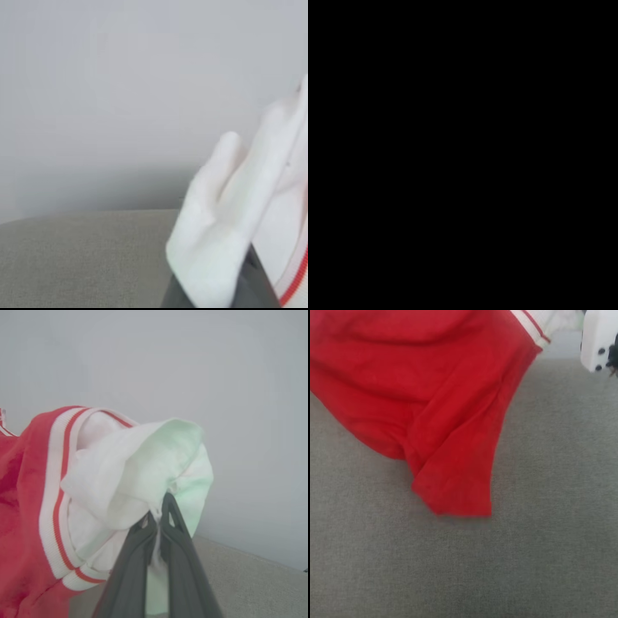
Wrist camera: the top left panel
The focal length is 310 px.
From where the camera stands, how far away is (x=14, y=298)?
14.48 inches

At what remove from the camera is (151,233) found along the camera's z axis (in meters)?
0.39

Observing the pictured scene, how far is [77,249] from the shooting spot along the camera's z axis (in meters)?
0.39

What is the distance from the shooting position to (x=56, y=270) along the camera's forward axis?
1.248 ft

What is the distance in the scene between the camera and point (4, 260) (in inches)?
15.88

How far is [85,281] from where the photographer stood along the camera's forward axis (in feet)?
1.20

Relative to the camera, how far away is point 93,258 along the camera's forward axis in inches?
15.00

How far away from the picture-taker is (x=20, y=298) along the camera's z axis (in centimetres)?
36.7
